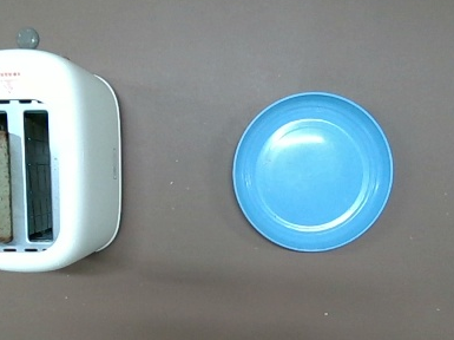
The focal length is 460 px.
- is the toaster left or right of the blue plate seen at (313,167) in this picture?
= left
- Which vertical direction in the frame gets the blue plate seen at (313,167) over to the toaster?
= up
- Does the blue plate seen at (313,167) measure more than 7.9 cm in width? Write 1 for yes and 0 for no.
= 1
